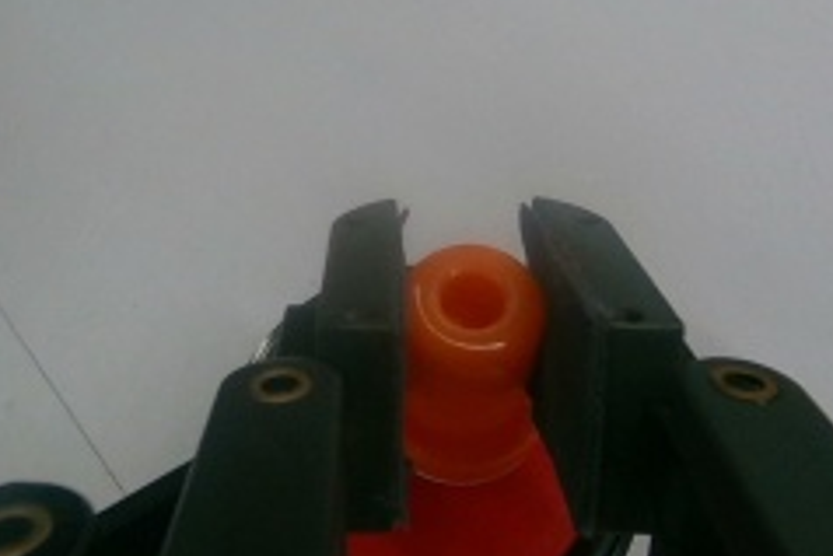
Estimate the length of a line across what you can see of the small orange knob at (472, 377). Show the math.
Real size ≈ 3.1 cm
Endpoints: (466, 484), (480, 247)
Apparent size = √((480 − 466)² + (484 − 247)²) = 237 px
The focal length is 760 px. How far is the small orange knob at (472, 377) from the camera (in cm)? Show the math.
Distance = focal length × real size ÷ apparent size = 760 × 3.1 ÷ 237 = 9.9 cm
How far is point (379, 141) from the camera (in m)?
0.185
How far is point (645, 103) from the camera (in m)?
0.192
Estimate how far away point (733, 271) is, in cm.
16.0
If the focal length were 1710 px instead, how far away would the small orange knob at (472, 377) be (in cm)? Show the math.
Distance = focal length × real size ÷ apparent size = 1710 × 3.1 ÷ 237 = 22.4 cm
